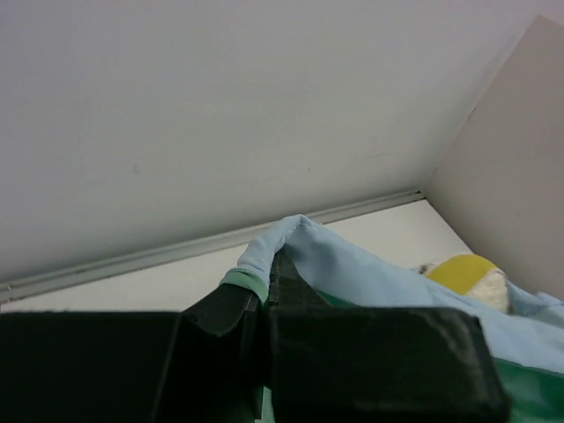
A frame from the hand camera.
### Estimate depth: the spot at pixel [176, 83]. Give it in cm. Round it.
53 centimeters.

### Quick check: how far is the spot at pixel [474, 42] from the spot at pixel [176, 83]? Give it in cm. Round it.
66 centimeters.

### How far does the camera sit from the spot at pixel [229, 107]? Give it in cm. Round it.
61 centimeters.

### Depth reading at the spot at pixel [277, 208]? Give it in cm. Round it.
89 centimeters.

